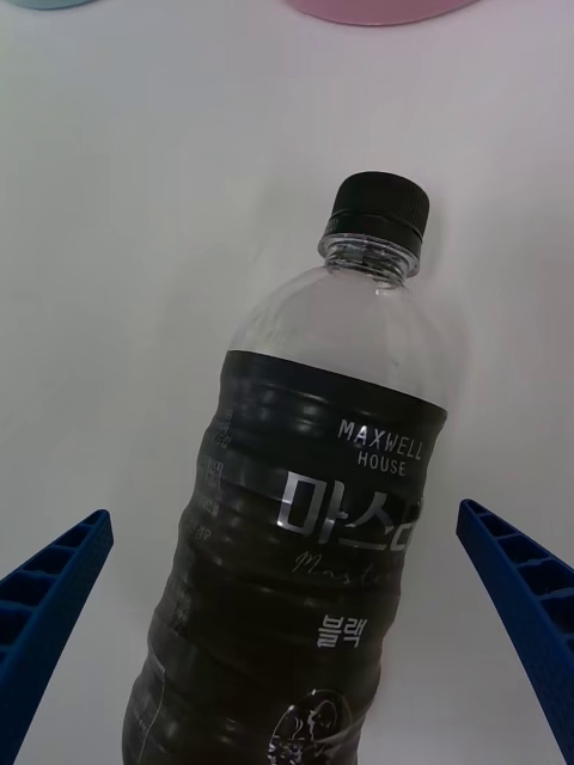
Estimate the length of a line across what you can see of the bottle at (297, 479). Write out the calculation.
Real size ≈ 6.2 cm
Endpoints: (199, 453), (419, 513)
Apparent size = √((419 - 199)² + (513 - 453)²) = 228 px
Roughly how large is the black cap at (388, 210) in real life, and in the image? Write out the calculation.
Real size ≈ 2.8 cm
Endpoints: (336, 199), (426, 219)
Apparent size = √((426 - 336)² + (219 - 199)²) = 92 px
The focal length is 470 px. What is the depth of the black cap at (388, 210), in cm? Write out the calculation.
Depth = focal length × real size / apparent size = 470 × 2.8 / 92 = 14.3 cm
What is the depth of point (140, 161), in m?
0.214
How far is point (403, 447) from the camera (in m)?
0.120
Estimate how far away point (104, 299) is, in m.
0.210
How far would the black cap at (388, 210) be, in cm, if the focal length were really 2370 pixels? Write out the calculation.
Depth = focal length × real size / apparent size = 2370 × 2.8 / 92 = 72.1 cm
